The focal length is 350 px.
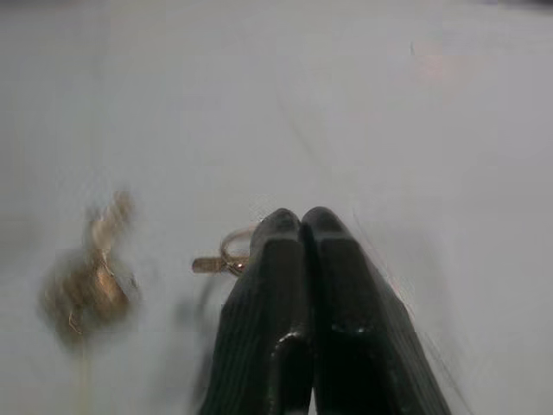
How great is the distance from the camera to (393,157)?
0.211m

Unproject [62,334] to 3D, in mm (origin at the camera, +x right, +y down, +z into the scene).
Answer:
(-70, 43, 116)

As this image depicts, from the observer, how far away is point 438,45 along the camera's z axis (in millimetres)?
373

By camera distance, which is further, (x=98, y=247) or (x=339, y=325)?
(x=98, y=247)

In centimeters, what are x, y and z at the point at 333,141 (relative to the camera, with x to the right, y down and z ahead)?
(3.6, -3.8, 21.7)

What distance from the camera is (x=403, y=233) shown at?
165mm

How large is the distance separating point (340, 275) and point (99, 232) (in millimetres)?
118

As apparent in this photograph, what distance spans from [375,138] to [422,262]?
0.321ft

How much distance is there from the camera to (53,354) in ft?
0.367

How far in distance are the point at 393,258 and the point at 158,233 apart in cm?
10.2

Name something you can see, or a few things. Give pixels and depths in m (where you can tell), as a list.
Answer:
- keys (82, 290): 0.126 m
- key ring (226, 256)

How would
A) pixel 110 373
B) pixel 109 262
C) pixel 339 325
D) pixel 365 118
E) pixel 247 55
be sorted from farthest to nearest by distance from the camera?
pixel 247 55
pixel 365 118
pixel 109 262
pixel 110 373
pixel 339 325

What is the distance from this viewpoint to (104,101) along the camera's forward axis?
0.226 metres

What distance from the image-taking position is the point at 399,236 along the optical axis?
0.163 metres

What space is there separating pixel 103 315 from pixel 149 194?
2.49 inches

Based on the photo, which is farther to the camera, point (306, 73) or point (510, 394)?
point (306, 73)

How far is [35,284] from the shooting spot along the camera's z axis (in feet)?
0.421

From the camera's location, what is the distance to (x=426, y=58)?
0.341 meters
